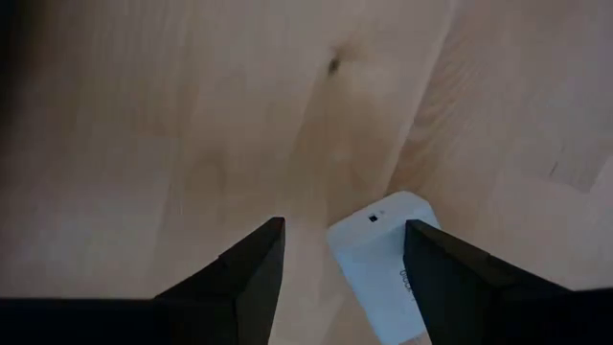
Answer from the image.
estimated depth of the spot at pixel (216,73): 13.0 cm.
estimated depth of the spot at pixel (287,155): 13.8 cm.
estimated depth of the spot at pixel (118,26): 12.4 cm.
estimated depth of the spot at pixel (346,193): 14.3 cm.
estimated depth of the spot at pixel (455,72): 13.7 cm.
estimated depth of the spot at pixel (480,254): 7.3 cm.
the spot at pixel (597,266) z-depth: 16.0 cm.
